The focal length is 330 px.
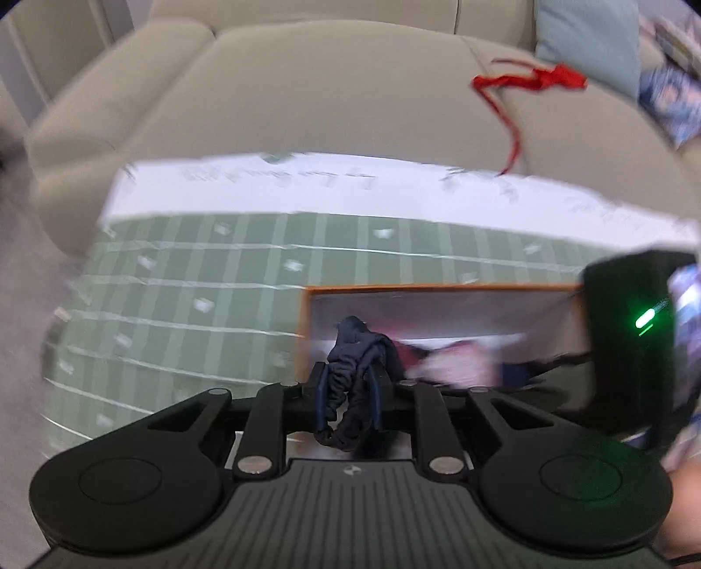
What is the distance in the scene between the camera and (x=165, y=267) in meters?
0.33

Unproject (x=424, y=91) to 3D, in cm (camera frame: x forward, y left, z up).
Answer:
(50.2, -13.2, 36.5)

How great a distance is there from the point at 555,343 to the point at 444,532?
0.845ft

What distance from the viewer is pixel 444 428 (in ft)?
0.24

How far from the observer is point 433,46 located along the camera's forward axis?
0.60 meters

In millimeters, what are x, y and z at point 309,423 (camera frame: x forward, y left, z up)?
(98, 14, -41)

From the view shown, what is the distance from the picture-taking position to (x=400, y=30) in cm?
63.9

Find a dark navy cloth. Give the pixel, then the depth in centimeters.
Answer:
[351, 377], 13.9 centimeters

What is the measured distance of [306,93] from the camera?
0.49 meters

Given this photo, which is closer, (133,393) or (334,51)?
(133,393)

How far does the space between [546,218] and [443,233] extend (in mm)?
168

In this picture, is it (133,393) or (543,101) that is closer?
(133,393)

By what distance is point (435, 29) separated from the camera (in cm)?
70.6

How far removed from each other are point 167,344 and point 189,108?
1.506 ft

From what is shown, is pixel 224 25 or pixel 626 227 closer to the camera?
pixel 626 227

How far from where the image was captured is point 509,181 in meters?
0.41

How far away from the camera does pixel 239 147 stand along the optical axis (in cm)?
43.4

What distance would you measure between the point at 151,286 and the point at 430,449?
0.36 metres
